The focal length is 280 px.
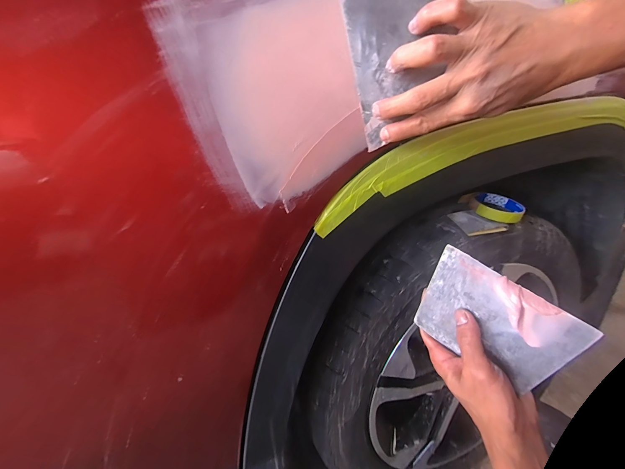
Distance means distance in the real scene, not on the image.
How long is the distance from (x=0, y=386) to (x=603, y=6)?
931 millimetres

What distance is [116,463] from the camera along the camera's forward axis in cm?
33.9

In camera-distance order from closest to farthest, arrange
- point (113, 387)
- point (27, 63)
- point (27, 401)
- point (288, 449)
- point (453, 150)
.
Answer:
point (27, 63) → point (453, 150) → point (27, 401) → point (113, 387) → point (288, 449)

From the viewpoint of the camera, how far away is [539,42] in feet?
0.726

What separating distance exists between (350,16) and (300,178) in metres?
0.146

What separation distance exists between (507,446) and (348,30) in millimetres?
394

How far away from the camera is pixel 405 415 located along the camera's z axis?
610 millimetres

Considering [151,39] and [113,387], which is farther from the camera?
[113,387]

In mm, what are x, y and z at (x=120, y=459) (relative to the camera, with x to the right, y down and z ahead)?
(-235, 275, 345)

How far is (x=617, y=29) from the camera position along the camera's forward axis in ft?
0.688

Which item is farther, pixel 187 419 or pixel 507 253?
pixel 507 253

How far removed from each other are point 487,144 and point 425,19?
208 mm

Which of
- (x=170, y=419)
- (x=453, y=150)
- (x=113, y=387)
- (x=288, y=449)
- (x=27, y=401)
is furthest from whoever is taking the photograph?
(x=288, y=449)

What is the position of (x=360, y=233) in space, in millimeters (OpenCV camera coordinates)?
(84, -3, 499)

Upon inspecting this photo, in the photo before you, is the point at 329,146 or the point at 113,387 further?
the point at 113,387

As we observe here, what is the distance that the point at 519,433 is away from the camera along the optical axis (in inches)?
9.82

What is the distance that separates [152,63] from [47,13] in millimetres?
70

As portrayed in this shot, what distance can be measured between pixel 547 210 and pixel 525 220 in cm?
29.7

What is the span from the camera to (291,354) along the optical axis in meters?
0.378

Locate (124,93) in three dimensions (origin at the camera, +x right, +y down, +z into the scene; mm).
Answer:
(-149, -112, 225)

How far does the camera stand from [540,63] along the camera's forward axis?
0.225m

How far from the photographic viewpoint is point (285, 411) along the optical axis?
406mm

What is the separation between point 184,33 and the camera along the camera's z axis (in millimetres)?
232
